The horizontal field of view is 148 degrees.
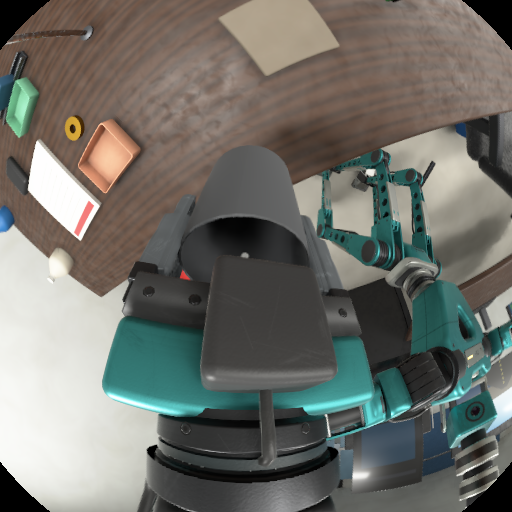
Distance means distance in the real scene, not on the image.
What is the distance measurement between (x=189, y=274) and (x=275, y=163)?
10.6 centimetres

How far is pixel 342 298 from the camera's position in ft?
0.275

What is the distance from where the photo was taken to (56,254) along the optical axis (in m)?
0.489

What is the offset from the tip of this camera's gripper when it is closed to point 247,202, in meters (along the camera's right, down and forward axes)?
(0.004, 0.003, -0.060)

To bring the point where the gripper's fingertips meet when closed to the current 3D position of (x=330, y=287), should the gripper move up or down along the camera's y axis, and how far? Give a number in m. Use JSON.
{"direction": "down", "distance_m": 0.047}

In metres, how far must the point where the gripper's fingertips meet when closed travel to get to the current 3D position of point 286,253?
0.043

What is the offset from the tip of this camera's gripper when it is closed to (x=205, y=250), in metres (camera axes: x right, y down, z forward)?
(-0.032, 0.025, -0.002)

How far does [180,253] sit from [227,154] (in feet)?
0.329

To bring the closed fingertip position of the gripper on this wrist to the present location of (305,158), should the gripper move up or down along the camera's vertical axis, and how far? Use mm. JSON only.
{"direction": "up", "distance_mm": 142}

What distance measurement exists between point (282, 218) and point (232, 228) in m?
0.106

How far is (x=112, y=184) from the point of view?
311 millimetres

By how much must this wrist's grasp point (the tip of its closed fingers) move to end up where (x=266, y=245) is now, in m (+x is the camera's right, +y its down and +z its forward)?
(0.018, 0.020, 0.024)

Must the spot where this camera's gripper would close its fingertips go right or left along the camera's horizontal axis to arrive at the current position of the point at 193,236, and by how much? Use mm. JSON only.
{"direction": "left", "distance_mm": 37}

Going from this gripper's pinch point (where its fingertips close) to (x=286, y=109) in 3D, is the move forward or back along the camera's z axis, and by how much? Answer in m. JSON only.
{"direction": "forward", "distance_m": 0.095}

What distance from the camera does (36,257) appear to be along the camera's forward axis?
0.947 m

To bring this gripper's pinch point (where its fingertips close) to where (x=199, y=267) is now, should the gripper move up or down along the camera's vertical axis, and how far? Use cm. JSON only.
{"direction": "down", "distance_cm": 3.8}

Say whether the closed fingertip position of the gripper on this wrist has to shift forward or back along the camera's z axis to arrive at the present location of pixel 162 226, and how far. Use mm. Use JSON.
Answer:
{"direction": "back", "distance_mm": 50}

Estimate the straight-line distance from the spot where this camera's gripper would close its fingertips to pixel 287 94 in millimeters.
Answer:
237

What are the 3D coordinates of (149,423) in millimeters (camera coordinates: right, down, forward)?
(-1068, 1679, 1271)

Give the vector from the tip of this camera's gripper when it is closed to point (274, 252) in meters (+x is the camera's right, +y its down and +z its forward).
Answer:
(0.024, 0.027, 0.013)
